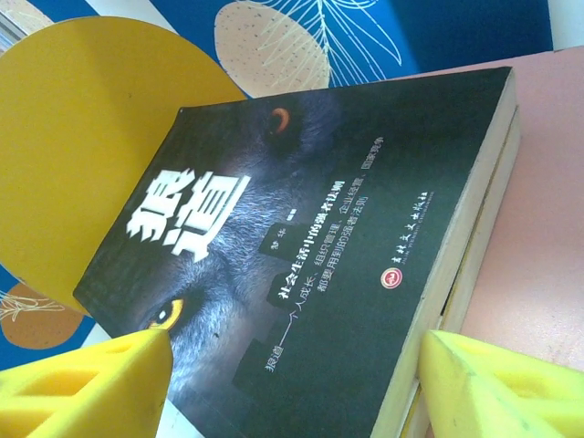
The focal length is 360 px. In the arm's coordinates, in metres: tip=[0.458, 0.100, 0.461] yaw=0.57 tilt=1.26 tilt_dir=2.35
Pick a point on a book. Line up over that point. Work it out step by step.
Book: at (290, 233)
Where the gripper would land: (314, 359)
Offset right in the picture ≈ -0.006 m
Offset up in the picture ≈ 0.045 m
Picture right, in the arm's axes = (cos(yaw), sin(yaw)) = (cos(0.57), sin(0.57)) = (0.842, 0.540)
Picture up, in the arm's axes = (-sin(yaw), cos(yaw)) = (-0.540, 0.842)
Move = offset right × picture right + offset up × picture up = -0.006 × (0.842, 0.540) + 0.045 × (-0.540, 0.842) = (-0.029, 0.035) m
Target = tip + move = (0.458, 0.100) + (-0.029, 0.035) = (0.429, 0.135) m
Distance to move = √((-0.029)² + 0.035²) = 0.045 m
Lined up before moving (within 0.02 m)? 0.045 ≥ 0.02, so no
